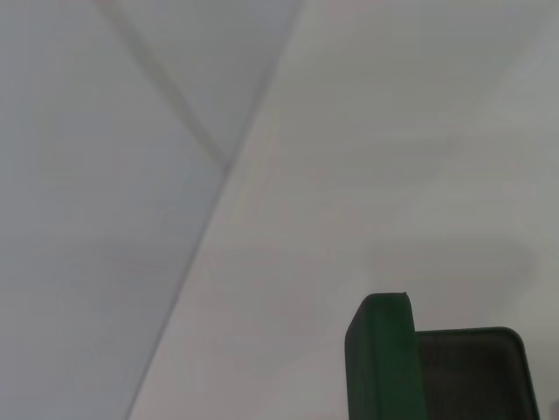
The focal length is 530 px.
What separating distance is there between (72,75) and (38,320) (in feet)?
0.536

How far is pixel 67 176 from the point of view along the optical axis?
14.21 inches

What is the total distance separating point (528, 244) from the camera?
351mm

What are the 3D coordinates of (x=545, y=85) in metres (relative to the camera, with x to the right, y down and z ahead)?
(0.211, -0.099, 0.418)

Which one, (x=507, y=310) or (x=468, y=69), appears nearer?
(x=507, y=310)

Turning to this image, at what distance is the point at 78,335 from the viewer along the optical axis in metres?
0.369

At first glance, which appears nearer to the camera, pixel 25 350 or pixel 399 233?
pixel 25 350

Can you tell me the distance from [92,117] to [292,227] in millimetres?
177

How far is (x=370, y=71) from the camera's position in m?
0.515

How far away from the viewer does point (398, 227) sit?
0.400 metres

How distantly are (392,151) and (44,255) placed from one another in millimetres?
278

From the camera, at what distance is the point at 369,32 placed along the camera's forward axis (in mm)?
550

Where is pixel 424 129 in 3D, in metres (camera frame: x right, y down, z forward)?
(0.126, -0.069, 0.445)

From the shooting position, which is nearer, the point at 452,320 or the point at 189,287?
the point at 452,320

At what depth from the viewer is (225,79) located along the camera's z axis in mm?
511

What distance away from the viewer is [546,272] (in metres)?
0.335

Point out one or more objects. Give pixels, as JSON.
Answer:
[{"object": "upright lid", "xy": [382, 358]}, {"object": "lined tray", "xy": [472, 376]}]

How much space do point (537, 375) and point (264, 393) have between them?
0.568ft
